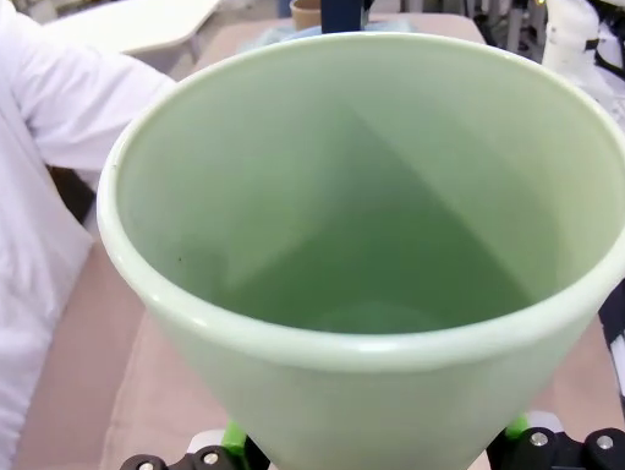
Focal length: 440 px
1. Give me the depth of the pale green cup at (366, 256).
Approx. 141 mm.
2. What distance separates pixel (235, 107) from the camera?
Approx. 103 mm.
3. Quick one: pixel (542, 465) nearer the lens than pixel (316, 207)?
Yes.
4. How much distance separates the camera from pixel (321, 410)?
Approx. 56 mm.
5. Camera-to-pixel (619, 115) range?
Approx. 823 mm.
